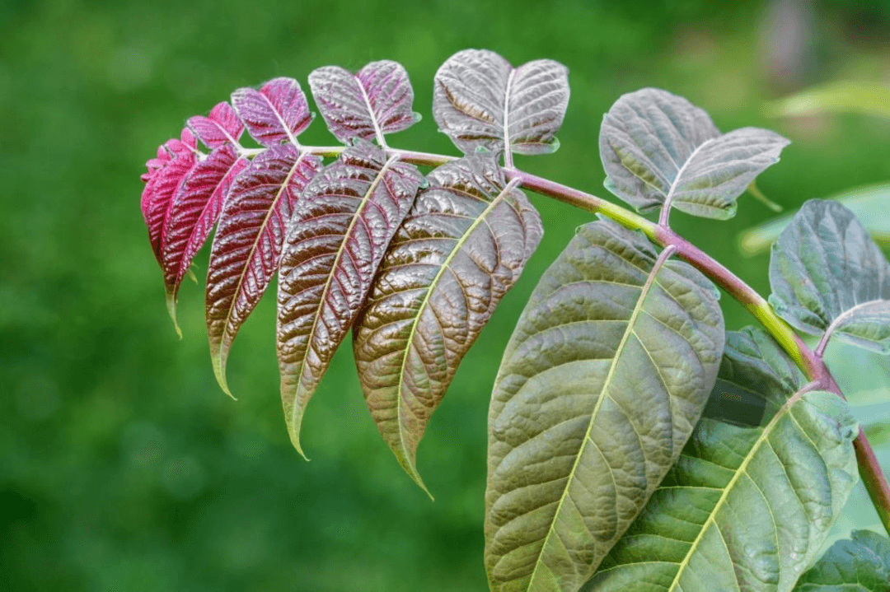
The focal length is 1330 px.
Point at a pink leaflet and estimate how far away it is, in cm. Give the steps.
Pixel: (251, 242)
Edges: (217, 379), (287, 144)
Apparent size = sqrt((287 - 217)**2 + (379 - 144)**2) = 245 px
Actual size ~ 4.1 cm
Depth = focal length * actual size / apparent size = 1330 * 4.1 / 245 = 22.3 cm
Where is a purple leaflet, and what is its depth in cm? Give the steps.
Pixel: (437, 293)
Edges: (381, 435), (494, 160)
Apparent size = sqrt((494 - 381)**2 + (435 - 160)**2) = 297 px
Actual size ~ 4.7 cm
Depth = focal length * actual size / apparent size = 1330 * 4.7 / 297 = 21.0 cm
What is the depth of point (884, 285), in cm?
24.4
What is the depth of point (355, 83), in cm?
24.1
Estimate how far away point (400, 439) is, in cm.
21.0
